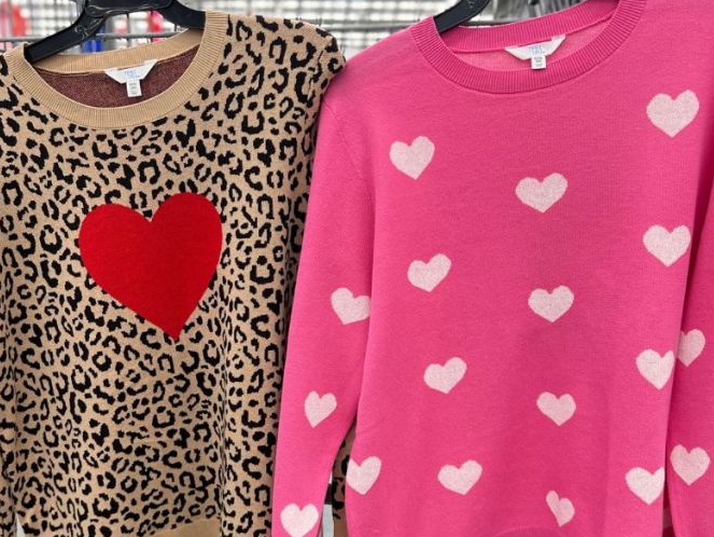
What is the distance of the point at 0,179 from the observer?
94cm

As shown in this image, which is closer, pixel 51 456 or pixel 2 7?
pixel 51 456

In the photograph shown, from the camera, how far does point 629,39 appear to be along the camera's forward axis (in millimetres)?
822

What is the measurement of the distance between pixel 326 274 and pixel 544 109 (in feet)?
1.05

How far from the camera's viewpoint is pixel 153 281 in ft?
3.20

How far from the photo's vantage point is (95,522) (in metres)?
0.98

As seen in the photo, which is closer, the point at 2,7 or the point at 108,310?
the point at 108,310

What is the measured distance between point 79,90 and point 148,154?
117mm

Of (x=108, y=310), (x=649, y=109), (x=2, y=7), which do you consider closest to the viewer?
(x=649, y=109)

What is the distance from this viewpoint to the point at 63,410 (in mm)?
1002

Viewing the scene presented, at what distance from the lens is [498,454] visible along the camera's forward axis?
94 cm

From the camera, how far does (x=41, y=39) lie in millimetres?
981

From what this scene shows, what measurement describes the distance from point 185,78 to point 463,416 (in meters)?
0.54

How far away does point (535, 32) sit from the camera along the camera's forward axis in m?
0.87

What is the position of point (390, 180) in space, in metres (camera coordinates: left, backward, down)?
(-0.04, -0.88, -0.10)

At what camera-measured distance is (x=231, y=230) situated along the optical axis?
3.09 feet

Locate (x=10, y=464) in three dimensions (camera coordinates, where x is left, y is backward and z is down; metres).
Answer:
(0.50, -1.03, 0.28)

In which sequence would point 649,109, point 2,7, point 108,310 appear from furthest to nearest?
point 2,7, point 108,310, point 649,109

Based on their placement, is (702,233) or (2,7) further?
(2,7)

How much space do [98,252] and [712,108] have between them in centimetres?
76

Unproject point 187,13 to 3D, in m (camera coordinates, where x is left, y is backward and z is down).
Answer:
(0.21, -0.93, -0.31)

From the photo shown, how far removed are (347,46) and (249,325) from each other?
4.68 ft
